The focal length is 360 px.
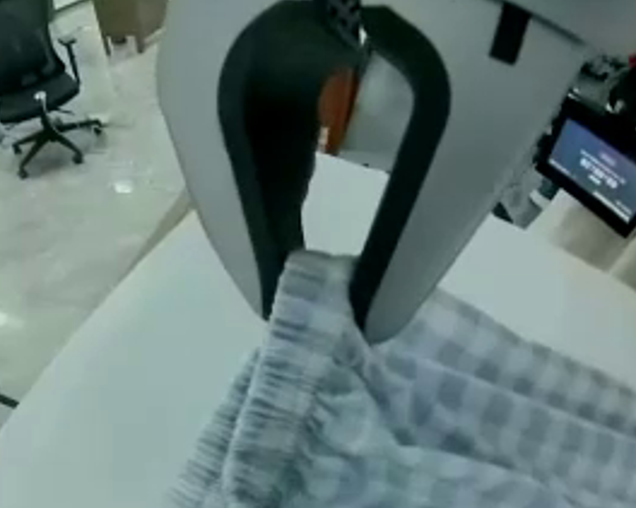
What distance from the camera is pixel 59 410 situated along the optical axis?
0.403 ft

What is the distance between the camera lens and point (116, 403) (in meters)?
0.130

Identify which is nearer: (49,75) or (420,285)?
(420,285)

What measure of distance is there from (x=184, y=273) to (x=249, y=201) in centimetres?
9.5

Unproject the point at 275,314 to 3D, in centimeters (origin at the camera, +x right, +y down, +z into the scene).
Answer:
(-1.3, 1.9, 11.7)

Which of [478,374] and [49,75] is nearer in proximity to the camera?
[478,374]

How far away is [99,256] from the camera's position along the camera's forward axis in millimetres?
1478

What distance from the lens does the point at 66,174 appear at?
1.857m

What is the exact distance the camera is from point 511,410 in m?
0.148

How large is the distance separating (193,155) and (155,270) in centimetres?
10.0

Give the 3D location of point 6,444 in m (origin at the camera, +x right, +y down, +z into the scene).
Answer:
(-0.135, 0.077, 0.108)

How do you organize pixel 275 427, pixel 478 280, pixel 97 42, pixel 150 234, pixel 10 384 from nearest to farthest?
pixel 275 427
pixel 478 280
pixel 10 384
pixel 150 234
pixel 97 42

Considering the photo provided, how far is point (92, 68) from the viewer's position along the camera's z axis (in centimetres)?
287.2

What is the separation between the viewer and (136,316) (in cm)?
16.0

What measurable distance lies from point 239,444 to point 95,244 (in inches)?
68.70

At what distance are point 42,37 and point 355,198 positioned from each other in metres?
2.527

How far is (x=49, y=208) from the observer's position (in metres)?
1.661

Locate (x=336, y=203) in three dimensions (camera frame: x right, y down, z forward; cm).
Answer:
(1.1, -3.1, 22.9)

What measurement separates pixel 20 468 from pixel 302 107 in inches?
6.98

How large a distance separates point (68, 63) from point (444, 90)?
2.782m

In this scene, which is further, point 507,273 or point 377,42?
point 507,273

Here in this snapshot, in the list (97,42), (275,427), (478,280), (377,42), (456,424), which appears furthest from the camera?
(97,42)

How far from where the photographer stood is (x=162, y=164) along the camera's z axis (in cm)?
197.4
